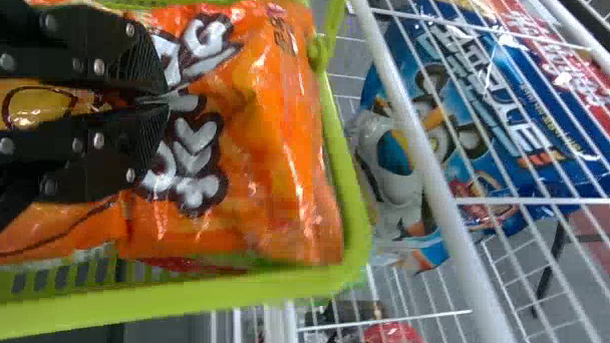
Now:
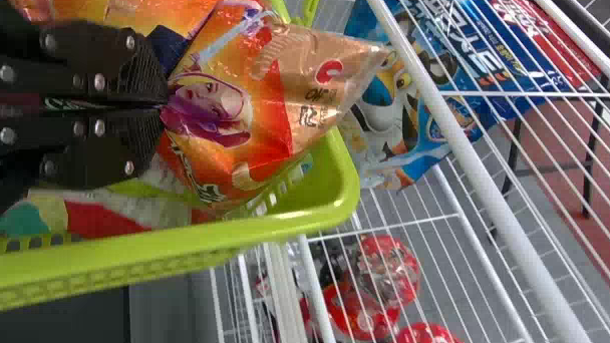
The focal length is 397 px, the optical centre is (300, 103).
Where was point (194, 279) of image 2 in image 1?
[196, 324]
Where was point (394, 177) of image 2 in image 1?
[411, 258]
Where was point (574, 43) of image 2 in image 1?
out of view
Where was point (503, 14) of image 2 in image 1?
[553, 77]
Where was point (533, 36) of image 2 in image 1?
[591, 108]
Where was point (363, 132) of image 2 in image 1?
[376, 202]
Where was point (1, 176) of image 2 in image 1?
on the gripper
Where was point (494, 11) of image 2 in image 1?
[540, 74]
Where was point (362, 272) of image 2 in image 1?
out of view
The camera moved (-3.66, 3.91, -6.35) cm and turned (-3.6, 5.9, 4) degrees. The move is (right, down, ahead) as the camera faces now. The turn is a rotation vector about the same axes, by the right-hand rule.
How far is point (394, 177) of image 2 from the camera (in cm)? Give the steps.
Same point in image 1: (411, 258)
Lens distortion: small
Corrected for the turn = (411, 258) rotated by (3.6, -5.9, -4) degrees = (375, 220)
Disparity in y = 220 - 177 = 43 px
Pixels from centre = 220 - 103 = 117 px
Depth = (focal length × move down - pixels from centre × move ahead) / disparity = (397 × 3.91 - 117 × (-6.35)) / 43 = (1552.27 - (-742.95)) / 43 = 2295.22 / 43 = 53.4 cm
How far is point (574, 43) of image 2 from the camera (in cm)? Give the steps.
Same point in image 1: out of view, so can't triangulate
Depth ≈ 42.0 cm
